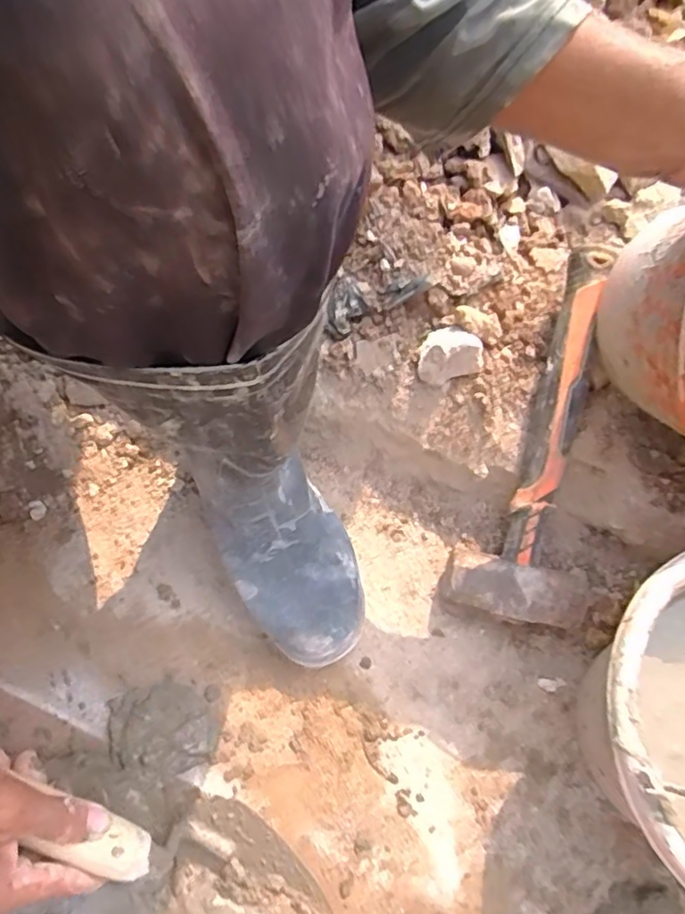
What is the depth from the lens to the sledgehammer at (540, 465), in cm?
51.9
